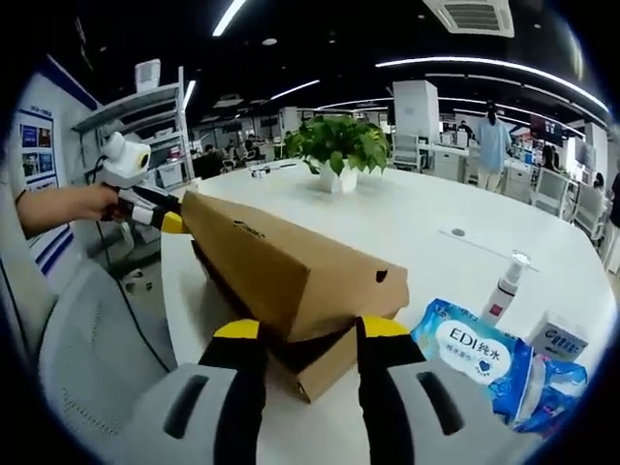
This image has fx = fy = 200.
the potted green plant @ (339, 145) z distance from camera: 2.0 feet
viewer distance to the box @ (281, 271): 0.3 feet
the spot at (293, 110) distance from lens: 18.6 feet
